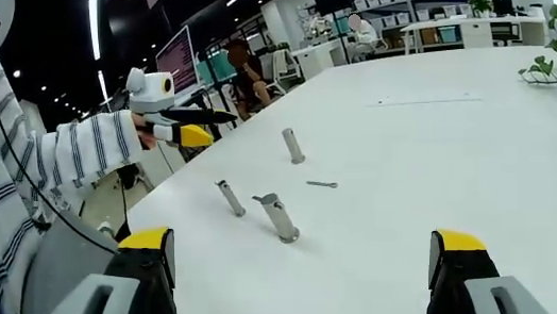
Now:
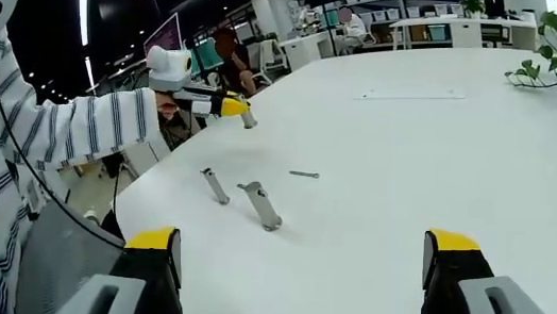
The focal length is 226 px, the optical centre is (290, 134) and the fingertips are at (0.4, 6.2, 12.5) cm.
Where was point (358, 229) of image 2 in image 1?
[378, 239]
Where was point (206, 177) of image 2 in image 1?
[221, 189]
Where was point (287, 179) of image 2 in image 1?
[304, 189]
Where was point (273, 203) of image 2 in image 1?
[290, 215]
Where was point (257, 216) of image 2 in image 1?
[274, 228]
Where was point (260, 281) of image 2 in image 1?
[276, 295]
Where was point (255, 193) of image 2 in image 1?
[272, 205]
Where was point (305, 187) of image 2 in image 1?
[323, 197]
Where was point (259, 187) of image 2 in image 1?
[276, 199]
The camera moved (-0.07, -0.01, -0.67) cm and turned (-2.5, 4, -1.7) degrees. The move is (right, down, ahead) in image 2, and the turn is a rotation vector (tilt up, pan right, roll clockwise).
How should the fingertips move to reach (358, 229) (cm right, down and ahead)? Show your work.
Same point in image 1: (378, 239)
Lens distortion: too large to triangulate
Estimated depth ≈ 22.3 cm
Right of the camera ≈ 7.4 cm
Down from the camera ≈ 10.3 cm
Offset = (right, down, depth) - fingertips = (7.4, 10.3, 22.3) - (0.4, 6.2, 12.5) = (7.0, 4.1, 9.8) cm
If I closed now, would that point be between the fingertips? no
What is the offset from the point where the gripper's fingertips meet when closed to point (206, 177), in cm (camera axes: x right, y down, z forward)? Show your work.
Same point in image 1: (221, 189)
Lens distortion: small
Corrected for the turn = (221, 189) rotated by (2.5, -4, 1.7) degrees = (203, 178)
Shift in x = 203 - 206 = -3 px, too small to triangulate
Estimated depth ≈ 31.0 cm
Right of the camera ≈ -12.3 cm
Down from the camera ≈ 6.3 cm
Offset = (right, down, depth) - fingertips = (-12.3, 6.3, 31.0) - (0.4, 6.2, 12.5) = (-12.7, 0.1, 18.5) cm
If I closed now, would that point be between the fingertips? no
